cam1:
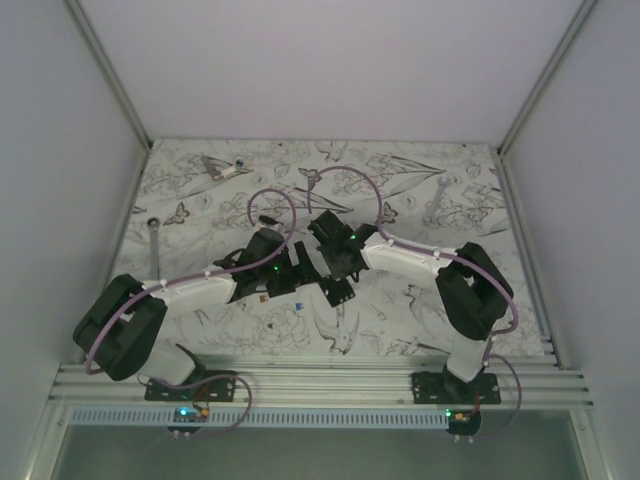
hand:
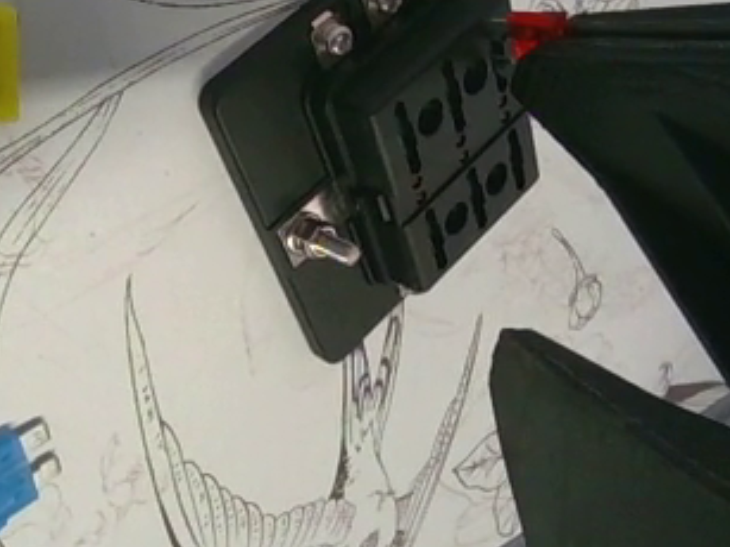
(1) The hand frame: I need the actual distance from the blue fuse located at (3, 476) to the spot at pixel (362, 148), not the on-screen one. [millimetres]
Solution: 97 millimeters
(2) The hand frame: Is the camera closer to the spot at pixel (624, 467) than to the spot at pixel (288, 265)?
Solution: yes
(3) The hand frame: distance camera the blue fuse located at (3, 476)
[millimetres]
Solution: 175 millimeters
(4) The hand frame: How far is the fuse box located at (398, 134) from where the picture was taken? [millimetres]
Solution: 193 millimeters
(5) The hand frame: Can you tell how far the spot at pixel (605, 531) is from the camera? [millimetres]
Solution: 109 millimeters
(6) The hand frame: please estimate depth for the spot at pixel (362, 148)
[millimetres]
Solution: 192 millimeters
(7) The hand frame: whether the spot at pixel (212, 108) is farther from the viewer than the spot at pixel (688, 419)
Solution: yes
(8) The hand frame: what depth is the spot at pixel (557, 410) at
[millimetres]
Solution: 124 millimeters
